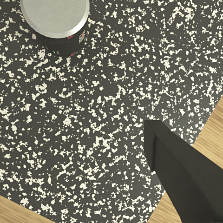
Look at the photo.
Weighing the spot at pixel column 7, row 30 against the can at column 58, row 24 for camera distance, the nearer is the can at column 58, row 24.
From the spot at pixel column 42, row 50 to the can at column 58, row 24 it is 12 cm.
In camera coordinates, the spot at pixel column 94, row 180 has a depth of 35 cm.
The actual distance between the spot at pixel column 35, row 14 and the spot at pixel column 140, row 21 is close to 19 cm.
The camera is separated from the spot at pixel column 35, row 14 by 22 cm.
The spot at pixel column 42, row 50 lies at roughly 33 cm from the camera.
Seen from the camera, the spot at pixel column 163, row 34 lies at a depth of 36 cm.
